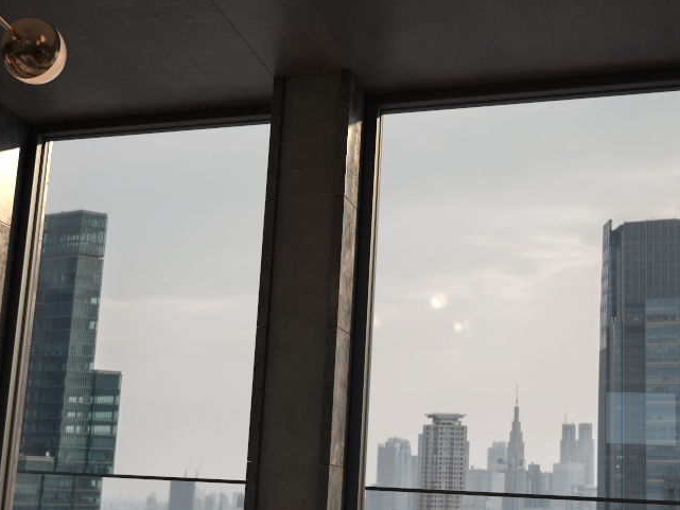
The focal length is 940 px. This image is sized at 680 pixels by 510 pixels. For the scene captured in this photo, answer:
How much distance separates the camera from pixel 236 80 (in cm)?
457

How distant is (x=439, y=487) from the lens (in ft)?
13.3

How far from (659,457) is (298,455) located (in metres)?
1.51

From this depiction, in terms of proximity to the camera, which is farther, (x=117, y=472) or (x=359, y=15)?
(x=117, y=472)

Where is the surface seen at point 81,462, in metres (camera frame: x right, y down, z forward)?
(-1.30, 1.04, 4.60)

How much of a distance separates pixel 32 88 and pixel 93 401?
5.24ft

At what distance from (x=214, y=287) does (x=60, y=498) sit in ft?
4.31

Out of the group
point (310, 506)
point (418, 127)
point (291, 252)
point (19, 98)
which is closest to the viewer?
point (310, 506)

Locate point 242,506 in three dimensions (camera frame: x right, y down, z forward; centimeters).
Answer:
(-46, 118, 429)

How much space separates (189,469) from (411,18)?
2.28 metres

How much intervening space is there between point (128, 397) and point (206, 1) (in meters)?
1.93

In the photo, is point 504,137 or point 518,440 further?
point 504,137

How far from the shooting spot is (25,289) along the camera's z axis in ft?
16.3

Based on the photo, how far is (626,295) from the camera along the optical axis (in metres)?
4.05

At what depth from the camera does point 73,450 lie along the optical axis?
15.2 feet

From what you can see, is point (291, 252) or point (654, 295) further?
point (291, 252)

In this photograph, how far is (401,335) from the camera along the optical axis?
429 centimetres

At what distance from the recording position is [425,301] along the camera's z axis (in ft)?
14.1

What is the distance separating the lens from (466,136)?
14.7 ft

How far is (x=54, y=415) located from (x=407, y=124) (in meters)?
2.29

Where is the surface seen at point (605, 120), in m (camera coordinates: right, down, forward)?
(1.18, -0.59, 4.29)

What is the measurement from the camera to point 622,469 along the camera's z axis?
385cm

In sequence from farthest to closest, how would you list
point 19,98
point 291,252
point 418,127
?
1. point 19,98
2. point 418,127
3. point 291,252
